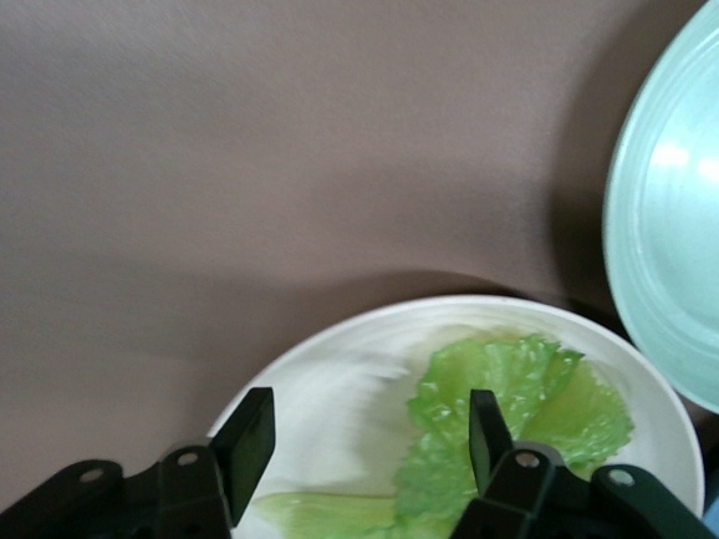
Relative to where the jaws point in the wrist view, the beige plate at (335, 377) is 0.5 cm up.
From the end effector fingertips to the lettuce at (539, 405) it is 7.6 cm.
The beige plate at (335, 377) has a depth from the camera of 19.8 cm.
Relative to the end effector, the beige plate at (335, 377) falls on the left.
